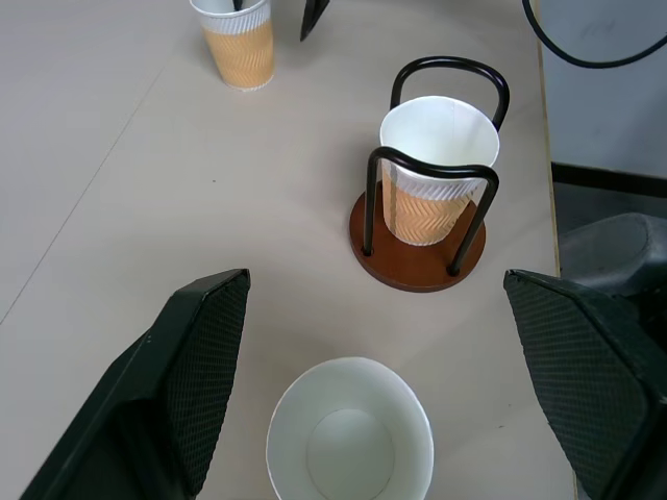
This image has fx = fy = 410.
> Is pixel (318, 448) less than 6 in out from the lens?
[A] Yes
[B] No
[B] No
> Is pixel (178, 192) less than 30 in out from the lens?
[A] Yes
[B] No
[A] Yes
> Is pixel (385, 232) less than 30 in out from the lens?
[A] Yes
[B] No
[A] Yes
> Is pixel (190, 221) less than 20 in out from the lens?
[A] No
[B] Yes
[B] Yes
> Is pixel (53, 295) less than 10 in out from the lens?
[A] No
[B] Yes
[A] No
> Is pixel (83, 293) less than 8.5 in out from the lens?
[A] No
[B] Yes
[A] No
